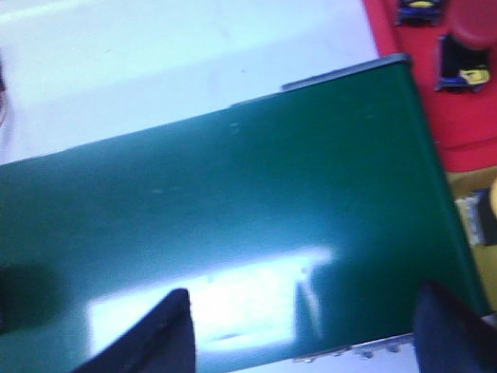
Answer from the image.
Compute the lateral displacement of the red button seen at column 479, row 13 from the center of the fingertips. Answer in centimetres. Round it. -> 10 cm right
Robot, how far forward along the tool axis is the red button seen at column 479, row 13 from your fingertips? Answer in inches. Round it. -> 7 in
